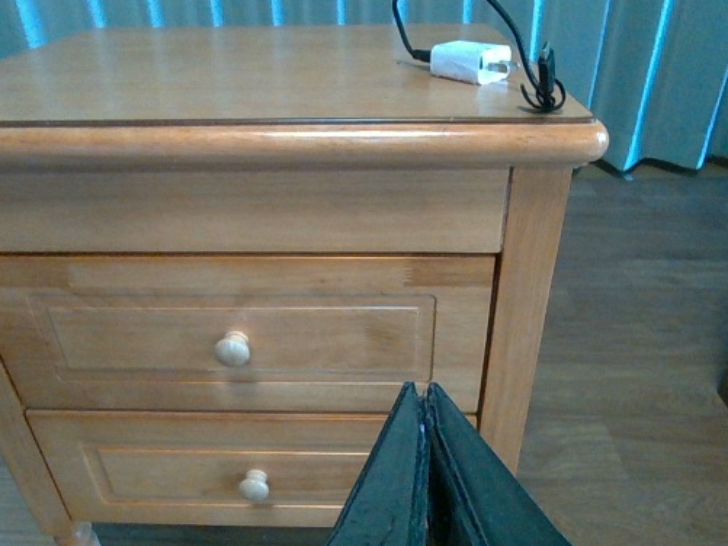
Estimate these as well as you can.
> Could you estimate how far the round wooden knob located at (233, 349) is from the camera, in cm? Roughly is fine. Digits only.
41
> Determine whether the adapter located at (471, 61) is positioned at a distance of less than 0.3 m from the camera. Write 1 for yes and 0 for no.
0
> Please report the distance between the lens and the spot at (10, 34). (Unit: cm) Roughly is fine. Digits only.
132
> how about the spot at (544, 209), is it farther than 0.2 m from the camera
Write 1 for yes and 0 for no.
1
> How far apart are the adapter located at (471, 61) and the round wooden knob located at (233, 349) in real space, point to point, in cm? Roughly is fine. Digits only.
26
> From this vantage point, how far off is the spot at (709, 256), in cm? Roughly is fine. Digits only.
118
